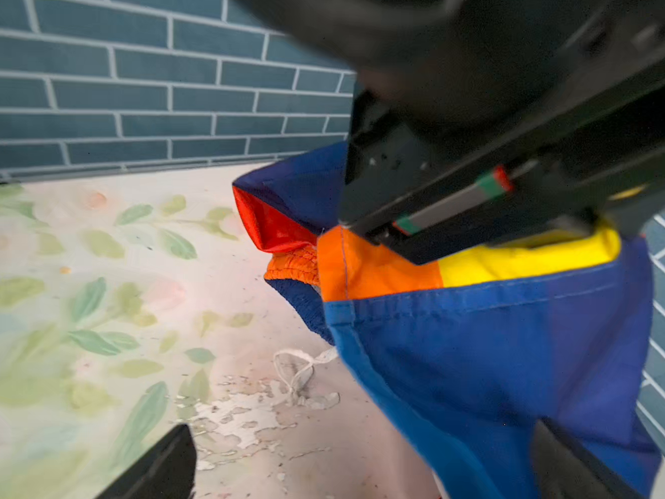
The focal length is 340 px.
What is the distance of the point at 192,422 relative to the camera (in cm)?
31.5

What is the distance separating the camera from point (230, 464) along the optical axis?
0.30 meters

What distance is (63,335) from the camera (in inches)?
12.88

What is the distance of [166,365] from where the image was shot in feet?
1.11

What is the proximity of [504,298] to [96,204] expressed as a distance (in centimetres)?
46.4

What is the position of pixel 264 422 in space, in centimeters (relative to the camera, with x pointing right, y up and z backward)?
(-6.4, -15.4, -33.2)

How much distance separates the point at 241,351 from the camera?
0.37 metres

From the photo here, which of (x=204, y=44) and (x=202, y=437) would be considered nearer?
(x=202, y=437)

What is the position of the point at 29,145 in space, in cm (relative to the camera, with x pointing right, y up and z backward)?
(-36.8, 11.9, -43.9)

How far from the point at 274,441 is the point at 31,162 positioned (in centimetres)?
44.3

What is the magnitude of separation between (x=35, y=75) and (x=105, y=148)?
0.11 meters

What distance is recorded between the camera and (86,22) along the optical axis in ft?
1.23

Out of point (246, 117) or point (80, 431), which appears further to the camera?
point (246, 117)

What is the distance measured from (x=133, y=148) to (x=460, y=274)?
0.54 meters

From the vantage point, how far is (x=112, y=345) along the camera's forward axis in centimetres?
33.4

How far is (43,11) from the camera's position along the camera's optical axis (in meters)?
0.35
